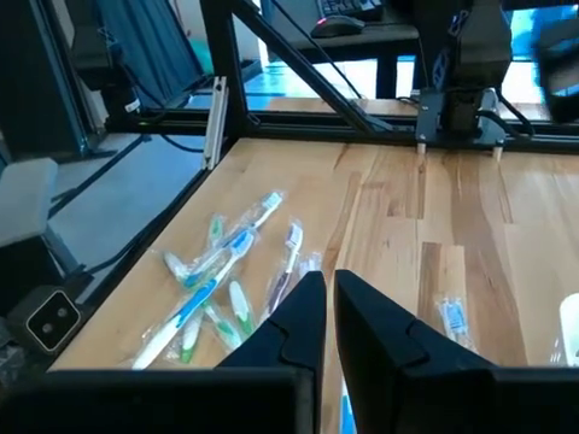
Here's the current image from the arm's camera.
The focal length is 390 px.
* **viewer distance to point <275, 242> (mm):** 457
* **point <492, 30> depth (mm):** 481
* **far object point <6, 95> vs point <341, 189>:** point <6, 95>
